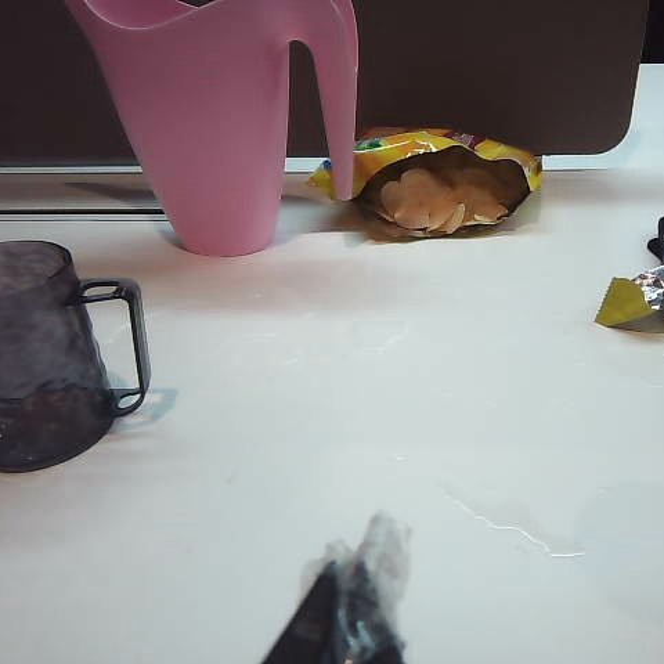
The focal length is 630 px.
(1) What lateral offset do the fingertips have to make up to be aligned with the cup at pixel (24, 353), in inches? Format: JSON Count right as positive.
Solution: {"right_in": -6.8}
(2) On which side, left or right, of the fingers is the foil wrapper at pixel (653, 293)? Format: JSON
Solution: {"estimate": "right"}
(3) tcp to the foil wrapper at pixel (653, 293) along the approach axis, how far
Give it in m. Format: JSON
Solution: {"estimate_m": 0.307}
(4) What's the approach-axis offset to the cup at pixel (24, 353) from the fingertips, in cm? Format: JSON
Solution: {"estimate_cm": 18.1}
